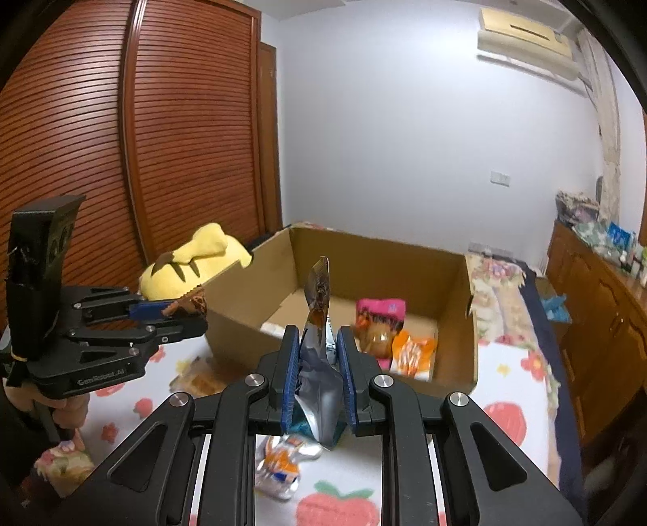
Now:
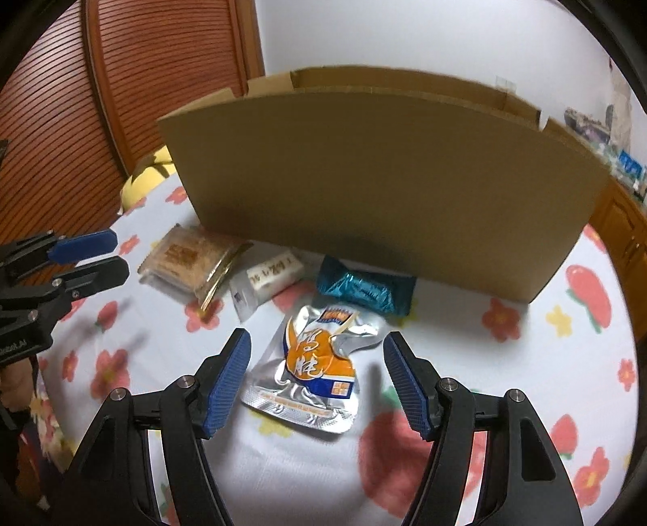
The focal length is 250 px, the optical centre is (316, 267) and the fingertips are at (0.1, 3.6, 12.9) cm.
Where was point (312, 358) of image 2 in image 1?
[278, 462]
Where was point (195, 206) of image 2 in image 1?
[213, 350]
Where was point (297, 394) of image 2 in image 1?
[267, 477]
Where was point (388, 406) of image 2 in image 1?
[317, 490]
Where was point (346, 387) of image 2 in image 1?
[293, 478]
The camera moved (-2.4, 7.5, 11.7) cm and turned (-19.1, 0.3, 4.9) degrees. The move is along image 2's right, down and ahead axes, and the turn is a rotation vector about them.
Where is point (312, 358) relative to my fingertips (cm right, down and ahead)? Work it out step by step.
In image 1: (278, 462)
Lens distortion: too large to triangulate
Depth by eye ≈ 12.2 cm
Right of the camera ≈ -0.2 cm
Down from the camera ≈ 4.7 cm
From the fingertips = (right, down, depth) - fingertips = (-0.2, 4.7, 12.2) - (0.1, 3.6, 12.9) = (-0.3, 1.1, -0.7) cm
Between the fingers? yes
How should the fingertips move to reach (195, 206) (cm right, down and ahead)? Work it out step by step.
In image 1: (213, 350)
Lens distortion: too large to triangulate
Depth by eye ≈ 20.9 cm
Right of the camera ≈ -11.3 cm
Down from the camera ≈ -5.8 cm
From the fingertips = (right, down, depth) - fingertips = (-11.3, -5.8, 20.9) - (0.1, 3.6, 12.9) = (-11.4, -9.4, 8.0) cm
Between the fingers? no
